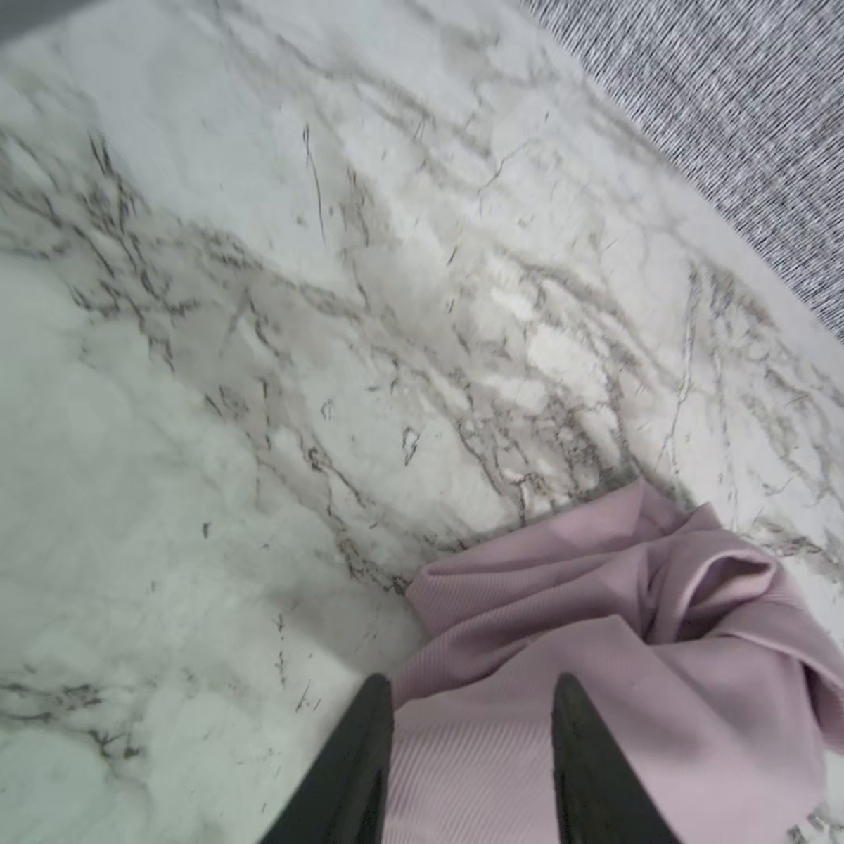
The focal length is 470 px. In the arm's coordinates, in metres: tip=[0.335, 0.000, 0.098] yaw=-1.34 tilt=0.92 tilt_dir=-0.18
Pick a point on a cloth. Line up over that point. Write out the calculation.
Cloth: pixel (615, 621)
Spot straight below the gripper: (342, 667)
Error right in the picture ≈ 0.079 m
Error up in the picture ≈ 0.014 m
Picture right, in the arm's axes = (cos(yaw), sin(yaw)) = (cos(-1.34), sin(-1.34)) = (0.229, -0.973)
Picture up, in the arm's axes = (-sin(yaw), cos(yaw)) = (0.973, 0.229)
Move = error right × picture right + error up × picture up = 0.079 × (0.229, -0.973) + 0.014 × (0.973, 0.229) = (0.032, -0.074) m
Target = tip + move = (0.335, 0.000) + (0.032, -0.074) = (0.367, -0.074) m
Distance to move = √(0.032² + (-0.074)²) = 0.081 m
Already lined up (within 0.02 m)? 0.081 ≥ 0.02, so no
